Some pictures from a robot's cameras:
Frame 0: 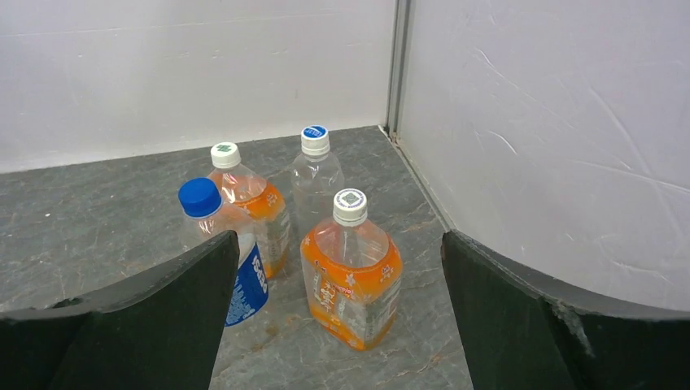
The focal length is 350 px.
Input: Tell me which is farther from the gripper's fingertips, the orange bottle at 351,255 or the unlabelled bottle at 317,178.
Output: the unlabelled bottle
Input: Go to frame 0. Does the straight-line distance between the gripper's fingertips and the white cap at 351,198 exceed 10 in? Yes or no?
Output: no
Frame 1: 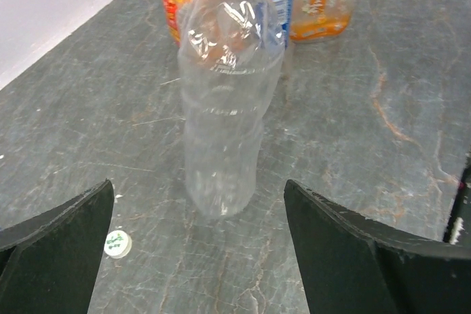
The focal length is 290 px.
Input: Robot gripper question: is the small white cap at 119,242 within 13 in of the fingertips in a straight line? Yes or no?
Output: yes
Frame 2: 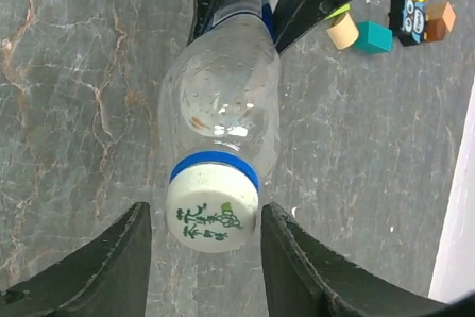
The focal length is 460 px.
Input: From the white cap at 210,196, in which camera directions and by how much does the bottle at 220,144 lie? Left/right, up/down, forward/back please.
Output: 0.1 in to the right, 0.7 in up and 0.8 in forward
